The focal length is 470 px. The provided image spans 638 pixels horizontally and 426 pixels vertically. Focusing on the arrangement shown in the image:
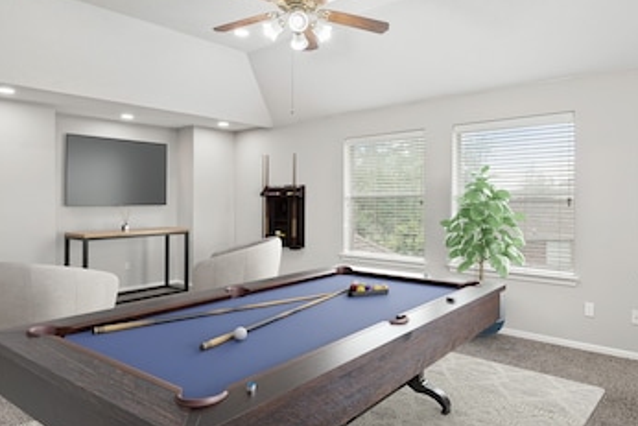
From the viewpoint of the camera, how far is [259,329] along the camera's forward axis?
2.10m

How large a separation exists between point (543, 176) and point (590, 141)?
0.54m

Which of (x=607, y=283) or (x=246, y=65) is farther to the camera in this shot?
(x=246, y=65)

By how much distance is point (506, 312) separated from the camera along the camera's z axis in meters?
4.59

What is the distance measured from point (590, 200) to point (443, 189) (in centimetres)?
147

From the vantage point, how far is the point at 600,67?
12.7 ft

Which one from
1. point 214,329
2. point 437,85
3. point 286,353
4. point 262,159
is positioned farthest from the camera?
point 262,159

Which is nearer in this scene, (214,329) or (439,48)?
(214,329)

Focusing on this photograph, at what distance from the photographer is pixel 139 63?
4917 mm

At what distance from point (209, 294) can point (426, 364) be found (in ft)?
4.11

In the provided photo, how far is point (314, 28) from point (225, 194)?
478 centimetres

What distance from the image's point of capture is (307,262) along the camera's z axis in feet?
21.4

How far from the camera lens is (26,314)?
328 cm

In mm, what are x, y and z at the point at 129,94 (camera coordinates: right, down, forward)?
(-1996, -1272, 5077)

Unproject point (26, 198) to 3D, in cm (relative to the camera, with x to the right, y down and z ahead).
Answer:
(-325, -18, 546)

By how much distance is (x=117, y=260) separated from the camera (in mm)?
6641

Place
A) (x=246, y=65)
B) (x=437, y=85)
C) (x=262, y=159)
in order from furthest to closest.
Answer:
1. (x=262, y=159)
2. (x=246, y=65)
3. (x=437, y=85)

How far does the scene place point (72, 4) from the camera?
13.8ft

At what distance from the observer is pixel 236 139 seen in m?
7.38

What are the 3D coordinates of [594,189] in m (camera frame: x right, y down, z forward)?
(2.46, -0.22, 4.02)

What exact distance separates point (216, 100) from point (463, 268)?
3567 mm

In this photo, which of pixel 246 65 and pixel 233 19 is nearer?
pixel 233 19

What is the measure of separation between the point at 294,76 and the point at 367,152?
1294mm
